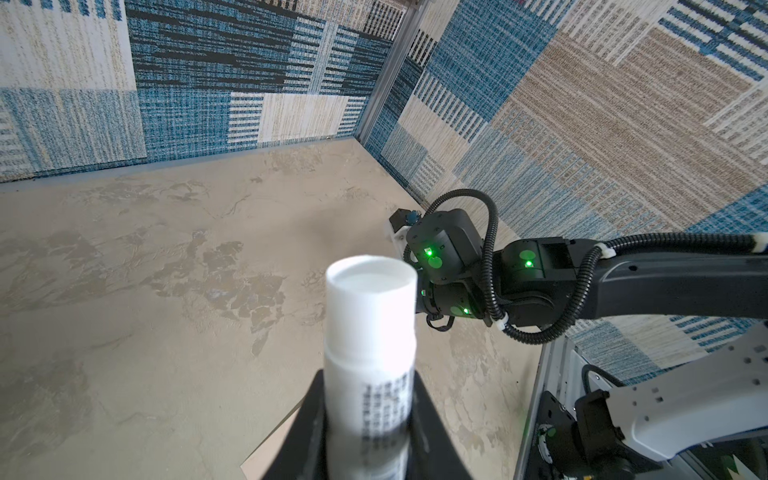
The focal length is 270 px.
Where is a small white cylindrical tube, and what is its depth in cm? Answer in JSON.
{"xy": [388, 312], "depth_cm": 6.2}
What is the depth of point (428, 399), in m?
0.079
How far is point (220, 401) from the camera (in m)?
0.304
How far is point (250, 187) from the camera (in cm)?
51.7
